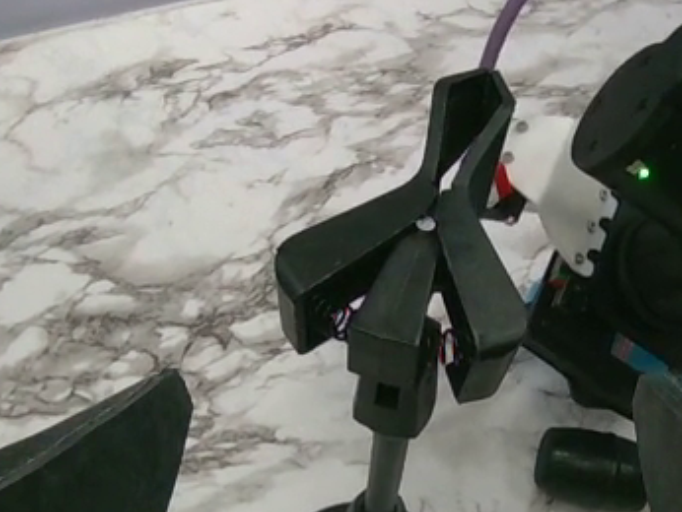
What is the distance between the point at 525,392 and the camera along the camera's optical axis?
18.89 inches

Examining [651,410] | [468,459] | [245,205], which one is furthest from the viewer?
[245,205]

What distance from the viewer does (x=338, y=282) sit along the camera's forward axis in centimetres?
15.3

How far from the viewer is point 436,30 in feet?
2.321

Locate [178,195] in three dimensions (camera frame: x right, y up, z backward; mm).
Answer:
(-113, 42, -573)

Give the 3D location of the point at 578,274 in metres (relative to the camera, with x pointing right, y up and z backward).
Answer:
(0.117, -0.009, -0.368)

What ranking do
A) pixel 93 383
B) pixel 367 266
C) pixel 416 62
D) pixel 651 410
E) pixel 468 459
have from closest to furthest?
pixel 651 410
pixel 367 266
pixel 468 459
pixel 93 383
pixel 416 62

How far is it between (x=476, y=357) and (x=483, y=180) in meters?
0.048

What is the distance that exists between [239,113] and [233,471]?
0.979 feet

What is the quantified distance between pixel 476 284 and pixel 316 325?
0.109 ft

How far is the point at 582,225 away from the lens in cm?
36.8

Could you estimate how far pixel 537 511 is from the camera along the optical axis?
432 millimetres

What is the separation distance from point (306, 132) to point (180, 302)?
0.179 meters

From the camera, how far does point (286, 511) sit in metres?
0.432

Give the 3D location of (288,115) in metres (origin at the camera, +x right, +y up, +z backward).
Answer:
(-0.039, 0.111, -0.631)

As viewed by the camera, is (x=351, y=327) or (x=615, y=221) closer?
(x=351, y=327)

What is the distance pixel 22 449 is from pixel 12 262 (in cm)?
45.6

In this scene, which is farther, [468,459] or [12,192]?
[12,192]

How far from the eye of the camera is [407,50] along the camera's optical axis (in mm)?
687

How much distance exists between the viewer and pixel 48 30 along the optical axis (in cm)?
68.8

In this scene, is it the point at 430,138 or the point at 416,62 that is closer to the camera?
the point at 430,138

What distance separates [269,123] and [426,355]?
490mm

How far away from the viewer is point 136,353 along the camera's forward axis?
49.4 cm
